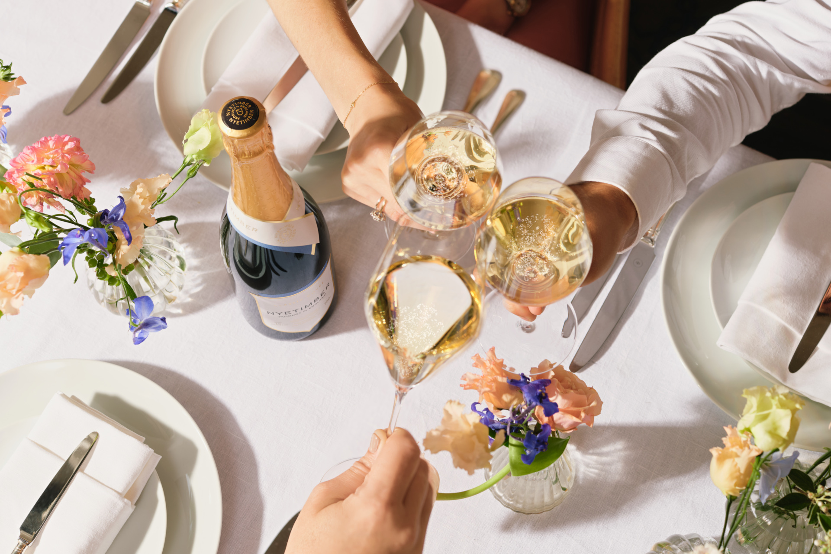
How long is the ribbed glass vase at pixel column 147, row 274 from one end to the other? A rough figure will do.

3 in.

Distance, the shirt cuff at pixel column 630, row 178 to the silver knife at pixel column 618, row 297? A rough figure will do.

4 in.

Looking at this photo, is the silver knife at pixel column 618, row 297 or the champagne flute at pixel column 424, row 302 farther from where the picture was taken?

The silver knife.

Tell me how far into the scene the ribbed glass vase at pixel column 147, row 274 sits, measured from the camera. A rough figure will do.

25 in.

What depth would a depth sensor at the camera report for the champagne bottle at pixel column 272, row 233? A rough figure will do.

23 in.

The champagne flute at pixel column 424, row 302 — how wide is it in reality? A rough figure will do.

3 in.

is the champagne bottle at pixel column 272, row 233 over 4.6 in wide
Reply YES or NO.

NO.

